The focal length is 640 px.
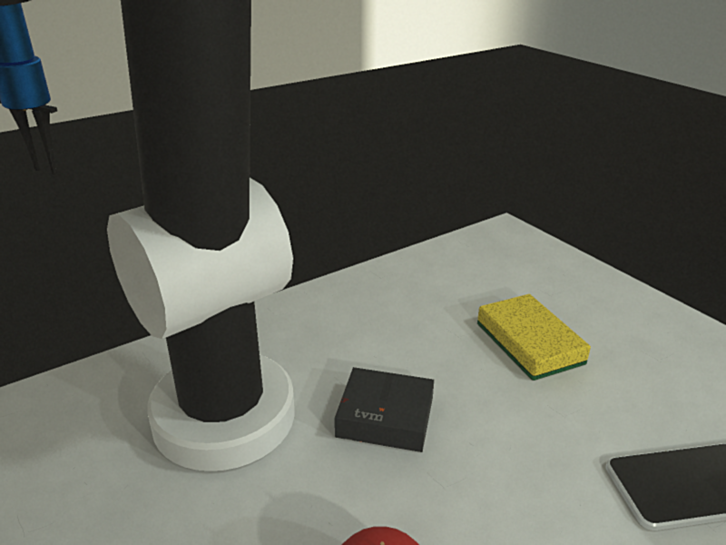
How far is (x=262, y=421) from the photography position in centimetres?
58.7

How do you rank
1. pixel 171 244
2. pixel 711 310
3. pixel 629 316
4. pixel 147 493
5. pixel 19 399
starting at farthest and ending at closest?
pixel 711 310
pixel 629 316
pixel 19 399
pixel 147 493
pixel 171 244

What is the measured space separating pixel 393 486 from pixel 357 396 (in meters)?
0.10

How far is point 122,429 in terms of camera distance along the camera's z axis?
0.62 meters

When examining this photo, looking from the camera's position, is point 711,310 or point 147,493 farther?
point 711,310

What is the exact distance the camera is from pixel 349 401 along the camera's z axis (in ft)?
2.04

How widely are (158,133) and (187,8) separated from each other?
0.288 feet

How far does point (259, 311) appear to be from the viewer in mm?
797

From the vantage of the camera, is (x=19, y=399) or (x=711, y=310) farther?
(x=711, y=310)

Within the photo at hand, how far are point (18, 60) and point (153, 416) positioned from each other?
0.50 metres

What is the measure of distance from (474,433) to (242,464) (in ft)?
0.73

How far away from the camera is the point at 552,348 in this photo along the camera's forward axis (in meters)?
0.69

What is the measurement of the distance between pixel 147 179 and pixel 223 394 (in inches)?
8.25

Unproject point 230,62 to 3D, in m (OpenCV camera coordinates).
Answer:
(-0.084, -0.134, 0.408)

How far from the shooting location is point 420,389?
63.7cm

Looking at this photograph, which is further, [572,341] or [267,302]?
[267,302]

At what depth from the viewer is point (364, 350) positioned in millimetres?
732

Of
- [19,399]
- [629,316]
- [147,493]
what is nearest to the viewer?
[147,493]

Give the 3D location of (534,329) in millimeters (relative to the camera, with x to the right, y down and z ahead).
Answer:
(193, 64, 724)

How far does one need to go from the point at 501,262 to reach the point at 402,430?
381 mm

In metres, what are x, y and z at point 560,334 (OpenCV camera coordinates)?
(0.220, 0.069, 0.716)

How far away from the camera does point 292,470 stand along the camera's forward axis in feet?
1.92

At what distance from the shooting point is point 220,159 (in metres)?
0.45
